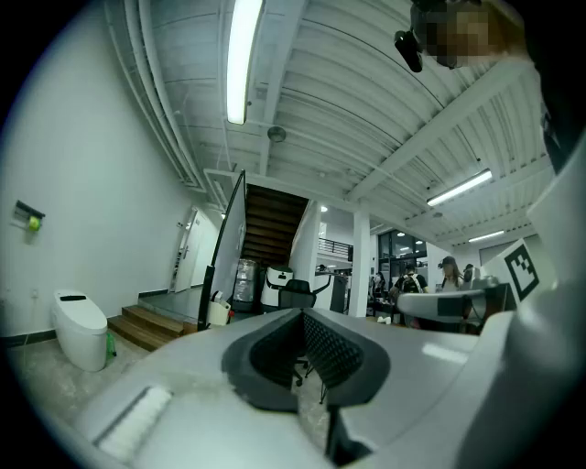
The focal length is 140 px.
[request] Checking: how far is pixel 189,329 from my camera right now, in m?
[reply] 1.342m
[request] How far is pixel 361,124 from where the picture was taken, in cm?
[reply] 126.0cm
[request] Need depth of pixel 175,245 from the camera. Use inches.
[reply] 97.2in
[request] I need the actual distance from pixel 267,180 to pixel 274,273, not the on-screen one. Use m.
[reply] 1.742m
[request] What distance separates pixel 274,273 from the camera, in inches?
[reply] 106.1in
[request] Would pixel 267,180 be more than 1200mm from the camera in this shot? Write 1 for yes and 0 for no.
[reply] 1
